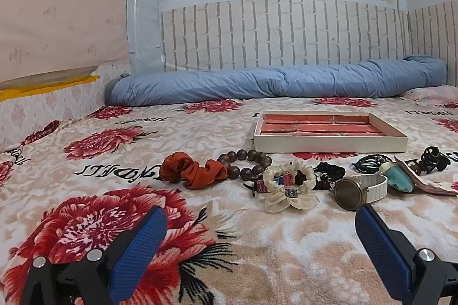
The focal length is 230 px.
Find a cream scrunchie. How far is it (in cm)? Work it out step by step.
Location: (277, 200)
Endpoints: (267, 190), (315, 182)
Span in the image = sqrt((315 - 267)**2 + (190 - 182)**2) = 49 px
Actual span ~ 5.9 cm
Depth = focal length * actual span / span in the image = 230 * 5.9 / 49 = 27.7 cm
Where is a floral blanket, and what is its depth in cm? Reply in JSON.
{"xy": [246, 297], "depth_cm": 14.4}
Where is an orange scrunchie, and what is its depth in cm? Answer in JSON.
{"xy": [178, 166], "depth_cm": 30.5}
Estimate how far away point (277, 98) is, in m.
1.087
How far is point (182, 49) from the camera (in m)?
1.419
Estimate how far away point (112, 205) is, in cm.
25.5
